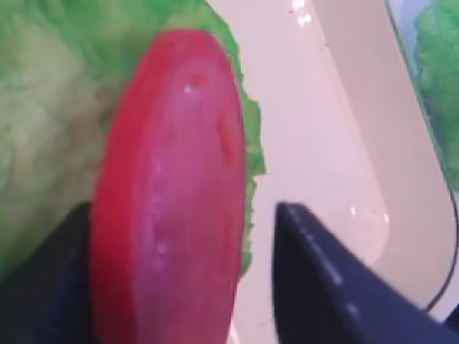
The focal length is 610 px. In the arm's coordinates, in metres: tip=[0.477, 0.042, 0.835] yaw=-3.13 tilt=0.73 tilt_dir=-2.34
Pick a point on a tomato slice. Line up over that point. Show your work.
Tomato slice: pixel (169, 302)
Going straight down, the gripper lands at: (193, 226)
Gap right in the image: about -0.011 m
Gap up in the image: about -0.011 m
Image right, in the arm's axes = (cos(yaw), sin(yaw)) = (cos(-3.13), sin(-3.13)) = (-1.000, -0.012)
Image up, in the arm's axes = (-sin(yaw), cos(yaw)) = (0.012, -1.000)
Move = gap right * image right + gap up * image up = -0.011 * (-1.000, -0.012) + (-0.011) * (0.012, -1.000) = (0.011, 0.011) m
New position = tip + move = (0.477, 0.042) + (0.011, 0.011) = (0.488, 0.053) m
Length of the move = sqrt(0.011^2 + 0.011^2) = 0.016 m
Lined up to begin with (within 0.02 m)? 0.016 < 0.02, so yes
